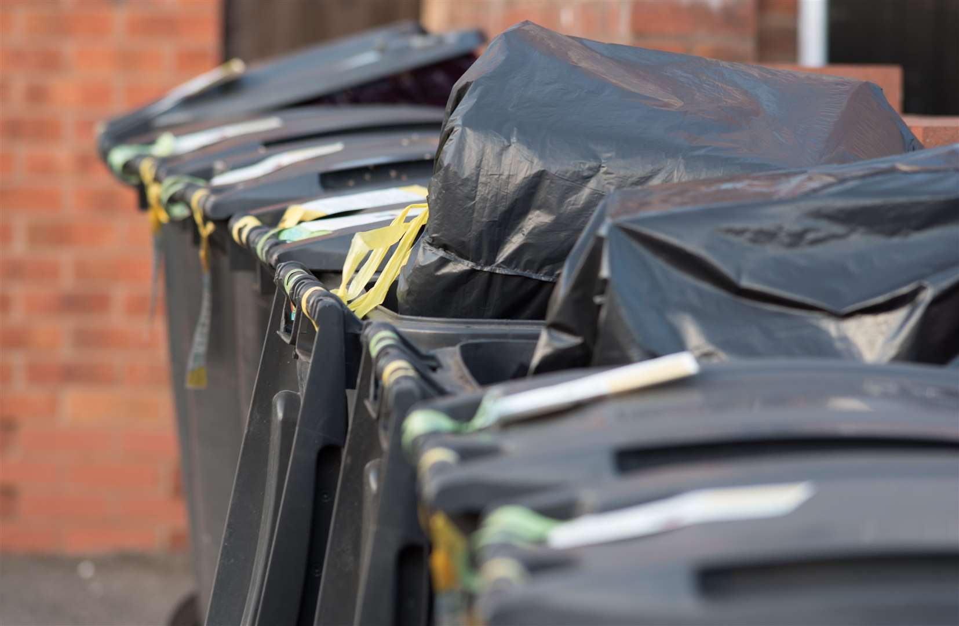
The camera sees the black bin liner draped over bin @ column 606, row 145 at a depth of 2.84 m.
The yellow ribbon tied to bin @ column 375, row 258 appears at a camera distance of 3.03 m.
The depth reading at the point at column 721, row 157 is 2.83 m.
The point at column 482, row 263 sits 2.84 m from the camera.
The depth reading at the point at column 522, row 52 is 3.02 m.
